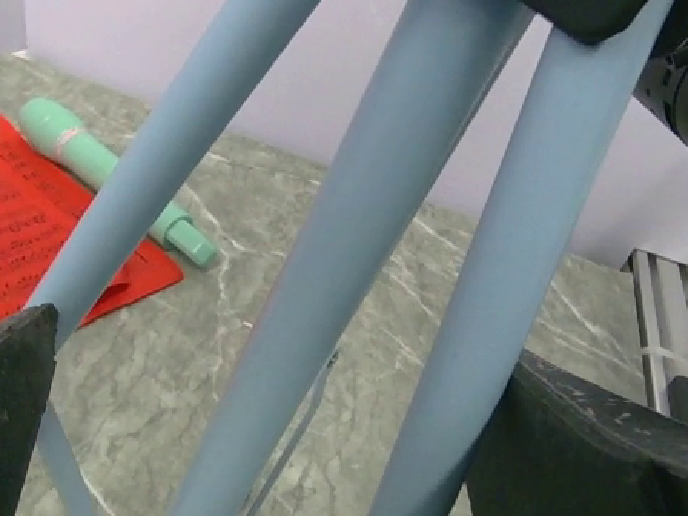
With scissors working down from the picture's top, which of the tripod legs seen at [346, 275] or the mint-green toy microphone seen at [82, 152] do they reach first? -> the mint-green toy microphone
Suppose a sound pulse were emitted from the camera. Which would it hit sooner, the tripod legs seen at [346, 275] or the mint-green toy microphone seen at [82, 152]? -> the tripod legs
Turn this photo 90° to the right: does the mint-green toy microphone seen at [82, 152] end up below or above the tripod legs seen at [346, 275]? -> above
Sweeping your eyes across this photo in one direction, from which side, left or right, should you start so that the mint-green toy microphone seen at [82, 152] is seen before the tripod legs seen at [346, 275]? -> left
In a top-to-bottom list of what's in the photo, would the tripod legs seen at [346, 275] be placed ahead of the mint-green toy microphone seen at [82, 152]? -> no
